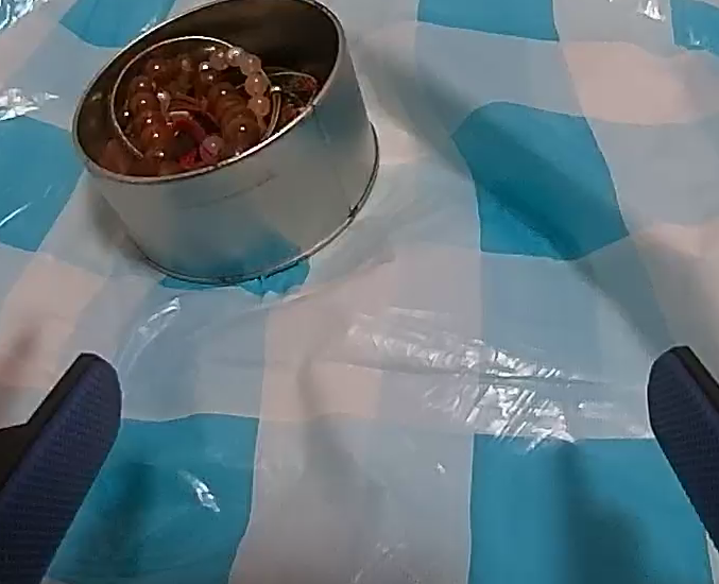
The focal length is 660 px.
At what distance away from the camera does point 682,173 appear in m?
0.166

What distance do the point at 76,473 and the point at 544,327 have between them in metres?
0.122

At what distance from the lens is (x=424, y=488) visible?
0.149m

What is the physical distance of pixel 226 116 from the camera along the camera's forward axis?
0.218m

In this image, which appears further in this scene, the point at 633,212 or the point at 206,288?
the point at 206,288

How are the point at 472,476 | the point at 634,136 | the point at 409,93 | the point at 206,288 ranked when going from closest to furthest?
1. the point at 472,476
2. the point at 634,136
3. the point at 206,288
4. the point at 409,93

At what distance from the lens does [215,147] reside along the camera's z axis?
20.8 cm

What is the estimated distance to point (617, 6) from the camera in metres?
0.244

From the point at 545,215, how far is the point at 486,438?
71mm

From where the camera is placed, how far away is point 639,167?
17.1 cm

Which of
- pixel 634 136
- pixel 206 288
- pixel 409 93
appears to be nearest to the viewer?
pixel 634 136

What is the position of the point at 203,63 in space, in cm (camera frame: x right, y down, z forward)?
(-6.0, -8.5, 23.1)

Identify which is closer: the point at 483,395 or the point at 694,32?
the point at 483,395

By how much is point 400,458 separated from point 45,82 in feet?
0.727

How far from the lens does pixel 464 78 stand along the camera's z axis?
0.211 meters

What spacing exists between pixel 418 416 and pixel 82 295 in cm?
12.5

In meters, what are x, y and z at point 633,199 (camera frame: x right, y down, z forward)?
(0.073, -0.023, 0.162)

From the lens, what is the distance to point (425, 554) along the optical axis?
0.456 ft

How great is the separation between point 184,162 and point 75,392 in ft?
0.391

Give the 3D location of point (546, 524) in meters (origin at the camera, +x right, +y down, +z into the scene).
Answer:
(0.042, 0.055, 0.141)

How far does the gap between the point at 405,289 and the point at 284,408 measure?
0.150 ft

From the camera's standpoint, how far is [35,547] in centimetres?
8.1

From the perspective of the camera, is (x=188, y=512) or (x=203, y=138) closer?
(x=188, y=512)
